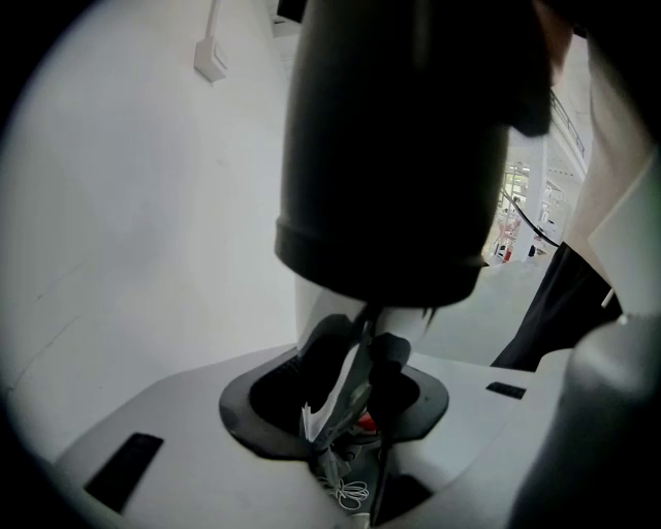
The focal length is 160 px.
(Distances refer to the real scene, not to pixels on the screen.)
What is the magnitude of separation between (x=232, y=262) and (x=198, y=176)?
218 mm

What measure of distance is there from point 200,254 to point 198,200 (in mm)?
107

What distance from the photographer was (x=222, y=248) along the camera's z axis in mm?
323

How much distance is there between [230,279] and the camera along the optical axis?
346 millimetres

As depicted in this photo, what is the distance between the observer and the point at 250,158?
1.573ft

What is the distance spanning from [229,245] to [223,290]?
11.8 cm

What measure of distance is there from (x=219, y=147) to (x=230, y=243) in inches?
9.92

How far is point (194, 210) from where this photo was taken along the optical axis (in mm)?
229

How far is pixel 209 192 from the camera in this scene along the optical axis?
27.0 cm

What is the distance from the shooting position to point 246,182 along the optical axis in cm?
45.5

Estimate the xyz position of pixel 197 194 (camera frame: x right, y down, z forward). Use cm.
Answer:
(-25.9, -13.7, 23.4)

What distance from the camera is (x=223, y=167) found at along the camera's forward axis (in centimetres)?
31.5

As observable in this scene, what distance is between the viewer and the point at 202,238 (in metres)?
0.255

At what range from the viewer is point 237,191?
1.293 feet

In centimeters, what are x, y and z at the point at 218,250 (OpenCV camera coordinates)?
(-25.2, -3.3, 30.6)

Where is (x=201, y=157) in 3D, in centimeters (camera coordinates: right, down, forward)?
(-26.9, -22.5, 23.1)
